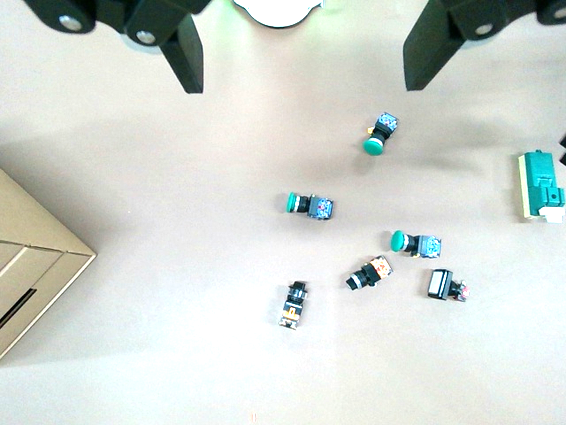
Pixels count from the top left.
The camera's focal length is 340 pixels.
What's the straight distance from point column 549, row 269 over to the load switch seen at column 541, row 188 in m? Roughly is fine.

0.15 m.

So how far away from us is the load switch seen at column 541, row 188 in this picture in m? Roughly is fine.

0.61 m.

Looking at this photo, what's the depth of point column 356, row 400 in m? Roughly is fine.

0.57 m.

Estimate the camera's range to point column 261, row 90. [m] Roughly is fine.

0.68 m.

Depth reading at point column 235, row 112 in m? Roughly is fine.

0.67 m.

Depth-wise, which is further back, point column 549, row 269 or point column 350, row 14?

Point column 350, row 14.

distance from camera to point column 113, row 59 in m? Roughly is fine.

0.69 m.

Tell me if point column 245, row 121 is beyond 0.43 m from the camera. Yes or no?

Yes.

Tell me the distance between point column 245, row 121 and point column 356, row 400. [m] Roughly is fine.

0.54 m.

